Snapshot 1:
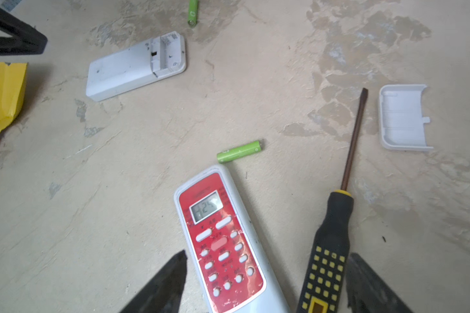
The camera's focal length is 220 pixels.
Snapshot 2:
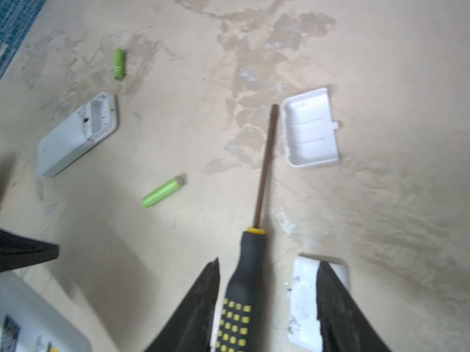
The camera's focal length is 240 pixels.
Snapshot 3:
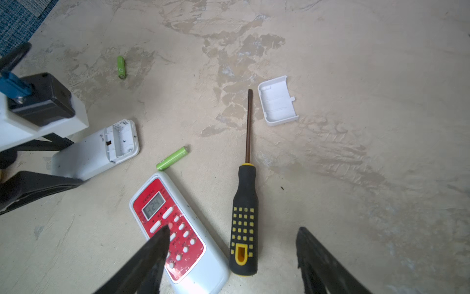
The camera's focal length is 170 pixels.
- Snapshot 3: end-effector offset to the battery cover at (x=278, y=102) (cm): right: 5.9 / up: 3.9 / forward: 14.2
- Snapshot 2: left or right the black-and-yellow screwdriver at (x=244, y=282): left
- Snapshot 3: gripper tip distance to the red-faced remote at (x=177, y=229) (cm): 10.1
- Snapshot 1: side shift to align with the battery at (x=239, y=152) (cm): left: 2.2
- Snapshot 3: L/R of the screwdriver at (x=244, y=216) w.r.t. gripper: right
